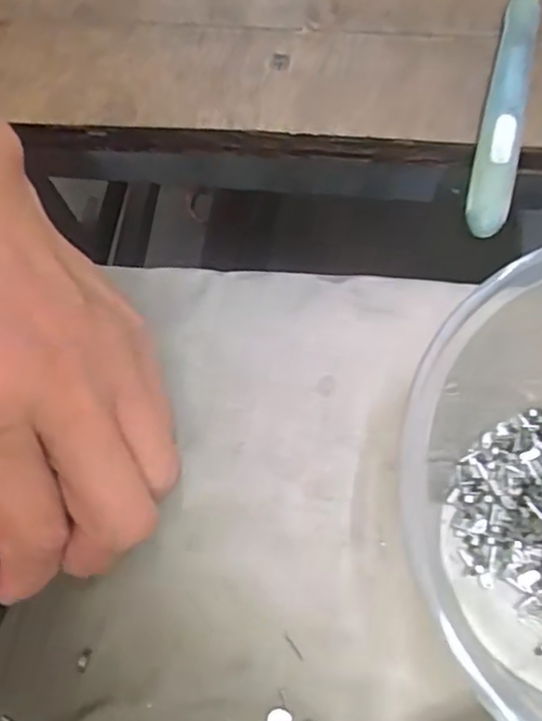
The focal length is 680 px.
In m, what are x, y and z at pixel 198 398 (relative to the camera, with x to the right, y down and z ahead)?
(-0.026, 0.013, 0.241)

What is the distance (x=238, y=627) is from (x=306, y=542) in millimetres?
34

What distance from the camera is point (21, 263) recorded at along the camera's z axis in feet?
0.627

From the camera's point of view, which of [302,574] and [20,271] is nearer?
[20,271]

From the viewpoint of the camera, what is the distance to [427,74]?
10.34 inches

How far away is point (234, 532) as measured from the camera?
0.731 feet

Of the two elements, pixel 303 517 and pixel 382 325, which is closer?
pixel 303 517

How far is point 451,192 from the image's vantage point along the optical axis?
0.303m

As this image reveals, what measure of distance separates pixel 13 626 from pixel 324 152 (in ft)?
0.659

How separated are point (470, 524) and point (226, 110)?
0.570 feet

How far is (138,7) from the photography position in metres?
0.284

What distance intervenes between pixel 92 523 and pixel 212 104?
167mm

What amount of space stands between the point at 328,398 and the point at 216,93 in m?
0.126

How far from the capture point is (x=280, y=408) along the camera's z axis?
241mm

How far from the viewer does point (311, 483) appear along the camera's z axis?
0.754ft

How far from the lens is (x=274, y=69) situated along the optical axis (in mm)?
268

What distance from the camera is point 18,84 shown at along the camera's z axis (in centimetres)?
27.1

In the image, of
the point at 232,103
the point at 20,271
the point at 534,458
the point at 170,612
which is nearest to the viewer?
the point at 20,271

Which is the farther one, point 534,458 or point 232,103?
point 232,103

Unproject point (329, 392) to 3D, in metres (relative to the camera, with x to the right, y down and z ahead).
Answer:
(0.021, 0.011, 0.243)

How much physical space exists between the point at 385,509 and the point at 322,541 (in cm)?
2.5

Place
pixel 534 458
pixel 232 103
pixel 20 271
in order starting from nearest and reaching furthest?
pixel 20 271, pixel 534 458, pixel 232 103

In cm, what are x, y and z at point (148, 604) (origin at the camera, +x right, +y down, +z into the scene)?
(-3.9, 7.8, 21.5)
